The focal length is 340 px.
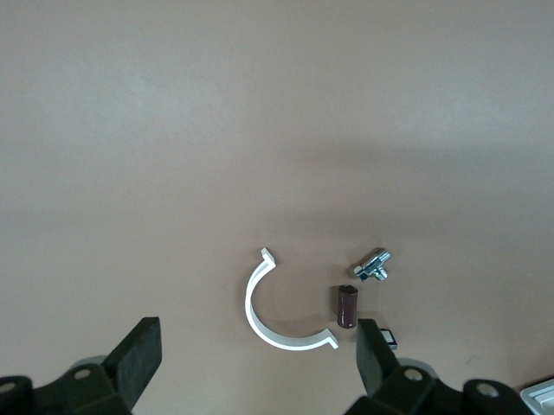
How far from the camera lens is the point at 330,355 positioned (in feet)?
1.85

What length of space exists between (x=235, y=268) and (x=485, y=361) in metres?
0.46

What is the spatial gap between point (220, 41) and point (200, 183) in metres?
0.19

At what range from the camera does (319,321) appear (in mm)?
546

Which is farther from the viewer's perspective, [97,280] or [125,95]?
[97,280]

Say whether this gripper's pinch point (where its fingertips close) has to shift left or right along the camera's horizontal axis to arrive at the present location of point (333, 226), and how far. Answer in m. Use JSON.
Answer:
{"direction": "right", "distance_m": 0.092}

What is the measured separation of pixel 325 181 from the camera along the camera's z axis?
1.608 feet

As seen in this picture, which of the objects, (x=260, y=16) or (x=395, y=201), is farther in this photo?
(x=395, y=201)

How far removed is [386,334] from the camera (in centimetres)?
54.4

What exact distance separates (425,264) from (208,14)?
47.9 centimetres

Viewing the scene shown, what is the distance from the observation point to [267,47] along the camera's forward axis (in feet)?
1.45

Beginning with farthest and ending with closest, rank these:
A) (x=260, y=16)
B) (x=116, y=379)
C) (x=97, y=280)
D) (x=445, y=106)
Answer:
(x=97, y=280), (x=445, y=106), (x=260, y=16), (x=116, y=379)

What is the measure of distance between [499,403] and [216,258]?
1.476ft

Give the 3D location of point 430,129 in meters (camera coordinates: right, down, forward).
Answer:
(0.216, -0.117, 0.477)

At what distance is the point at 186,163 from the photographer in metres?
0.48

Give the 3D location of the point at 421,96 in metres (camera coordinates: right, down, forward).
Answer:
(0.198, -0.161, 0.466)

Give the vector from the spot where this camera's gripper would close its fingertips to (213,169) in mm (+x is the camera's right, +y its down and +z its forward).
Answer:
(-84, -121, 315)

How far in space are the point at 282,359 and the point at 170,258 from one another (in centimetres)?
25.1

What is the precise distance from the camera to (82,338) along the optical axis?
1.760 ft

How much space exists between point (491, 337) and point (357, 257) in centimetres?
28.5

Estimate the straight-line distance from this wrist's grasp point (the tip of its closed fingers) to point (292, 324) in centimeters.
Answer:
40.2

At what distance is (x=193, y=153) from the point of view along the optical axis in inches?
18.62

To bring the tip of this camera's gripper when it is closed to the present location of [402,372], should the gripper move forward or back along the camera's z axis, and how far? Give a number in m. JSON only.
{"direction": "back", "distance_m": 0.056}

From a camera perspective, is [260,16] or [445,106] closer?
[260,16]

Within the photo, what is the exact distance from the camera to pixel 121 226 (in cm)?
49.5

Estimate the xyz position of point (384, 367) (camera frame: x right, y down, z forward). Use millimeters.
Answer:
(36, 54, 116)

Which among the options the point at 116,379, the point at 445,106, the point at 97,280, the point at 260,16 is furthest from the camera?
the point at 97,280
